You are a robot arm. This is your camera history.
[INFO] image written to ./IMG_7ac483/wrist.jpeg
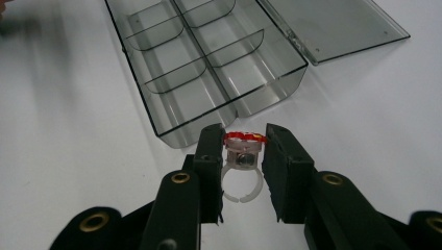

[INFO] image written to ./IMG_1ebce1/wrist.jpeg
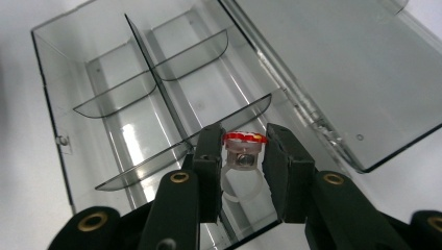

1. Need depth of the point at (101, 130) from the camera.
17.5 centimetres
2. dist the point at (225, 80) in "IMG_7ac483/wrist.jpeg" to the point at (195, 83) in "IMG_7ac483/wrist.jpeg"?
3.0 centimetres
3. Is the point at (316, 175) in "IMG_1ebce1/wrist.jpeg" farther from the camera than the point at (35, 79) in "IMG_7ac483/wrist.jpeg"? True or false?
false
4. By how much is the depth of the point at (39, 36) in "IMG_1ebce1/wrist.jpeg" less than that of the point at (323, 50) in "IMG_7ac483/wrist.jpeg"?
6.2 centimetres
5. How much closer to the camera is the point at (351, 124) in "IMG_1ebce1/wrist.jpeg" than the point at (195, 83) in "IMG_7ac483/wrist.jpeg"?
7.3 centimetres
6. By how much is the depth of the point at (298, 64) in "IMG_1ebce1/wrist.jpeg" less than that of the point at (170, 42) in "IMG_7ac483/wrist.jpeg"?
7.6 centimetres
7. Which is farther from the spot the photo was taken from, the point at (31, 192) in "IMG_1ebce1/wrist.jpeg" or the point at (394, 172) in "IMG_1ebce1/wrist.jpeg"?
the point at (31, 192) in "IMG_1ebce1/wrist.jpeg"
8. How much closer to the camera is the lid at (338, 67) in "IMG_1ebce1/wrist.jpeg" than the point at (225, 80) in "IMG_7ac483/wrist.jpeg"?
5.6 centimetres
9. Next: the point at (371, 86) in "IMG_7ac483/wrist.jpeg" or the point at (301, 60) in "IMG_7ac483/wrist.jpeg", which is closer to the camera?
the point at (301, 60) in "IMG_7ac483/wrist.jpeg"
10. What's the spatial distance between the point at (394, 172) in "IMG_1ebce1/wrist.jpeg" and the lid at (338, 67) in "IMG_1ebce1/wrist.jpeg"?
7.9 centimetres
